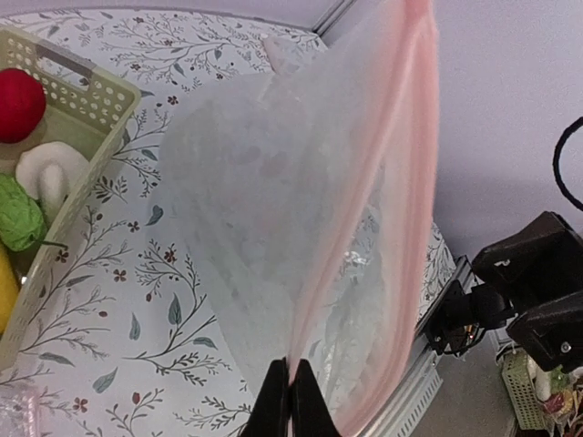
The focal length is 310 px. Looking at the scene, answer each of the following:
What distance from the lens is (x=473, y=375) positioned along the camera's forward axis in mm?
539

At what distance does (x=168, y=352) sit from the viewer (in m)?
0.266

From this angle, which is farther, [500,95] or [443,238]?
[443,238]

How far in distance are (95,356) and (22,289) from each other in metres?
0.107

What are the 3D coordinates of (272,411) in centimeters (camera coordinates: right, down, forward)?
(-0.4, 4.7, 6.4)

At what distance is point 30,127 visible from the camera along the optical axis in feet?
0.752

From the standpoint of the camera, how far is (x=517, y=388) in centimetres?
58.1

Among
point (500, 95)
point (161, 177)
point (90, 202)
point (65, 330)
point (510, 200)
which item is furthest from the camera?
point (510, 200)

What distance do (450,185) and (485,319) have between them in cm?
34.5

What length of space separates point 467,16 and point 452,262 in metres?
0.573

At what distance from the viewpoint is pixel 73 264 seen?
24.6 cm

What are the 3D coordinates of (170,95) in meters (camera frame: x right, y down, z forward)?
(-0.165, -0.167, 0.392)

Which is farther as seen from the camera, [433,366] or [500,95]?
[500,95]

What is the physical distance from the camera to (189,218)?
1.093ft

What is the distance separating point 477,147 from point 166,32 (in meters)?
0.677

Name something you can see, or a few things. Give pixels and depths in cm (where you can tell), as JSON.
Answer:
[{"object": "zipper", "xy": [421, 183]}, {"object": "light green basket", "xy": [91, 100], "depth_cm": 27.3}, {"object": "red ball", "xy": [18, 106]}]

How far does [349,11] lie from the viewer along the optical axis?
2.364 ft

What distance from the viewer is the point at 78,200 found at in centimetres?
23.8
